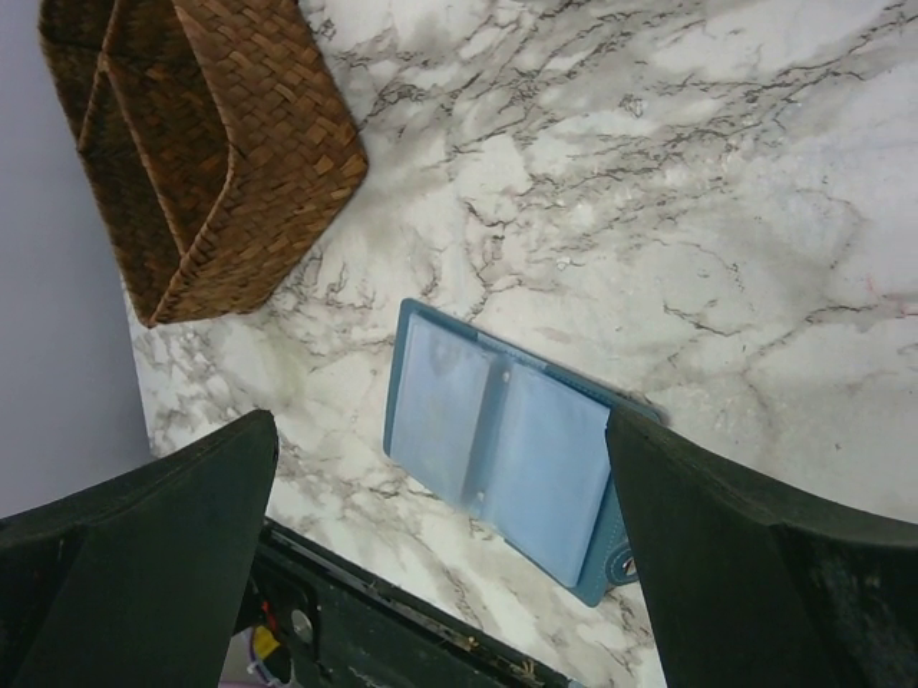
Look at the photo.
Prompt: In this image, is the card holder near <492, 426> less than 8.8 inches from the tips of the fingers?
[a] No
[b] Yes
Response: b

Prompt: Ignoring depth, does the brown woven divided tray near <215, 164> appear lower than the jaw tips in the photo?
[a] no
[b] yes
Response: a

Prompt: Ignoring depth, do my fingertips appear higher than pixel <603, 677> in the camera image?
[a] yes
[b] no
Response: a

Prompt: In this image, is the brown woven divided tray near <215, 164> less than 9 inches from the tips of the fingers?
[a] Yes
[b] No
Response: b

